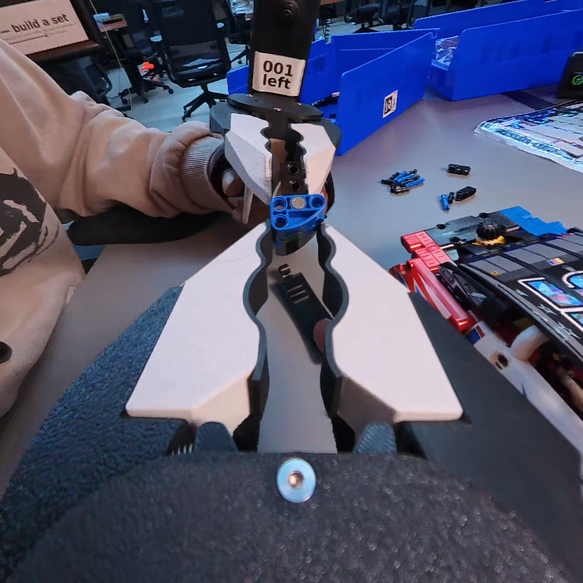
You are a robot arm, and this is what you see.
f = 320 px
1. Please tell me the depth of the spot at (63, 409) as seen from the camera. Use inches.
about 2.7 inches
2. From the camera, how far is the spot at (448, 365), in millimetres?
about 74 millimetres
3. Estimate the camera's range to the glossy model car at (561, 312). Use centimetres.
about 13.0 centimetres
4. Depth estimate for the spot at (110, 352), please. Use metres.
about 0.078 metres
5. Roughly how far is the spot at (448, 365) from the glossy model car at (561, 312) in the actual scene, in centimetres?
about 9.5 centimetres
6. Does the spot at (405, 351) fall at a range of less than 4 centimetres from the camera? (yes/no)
no
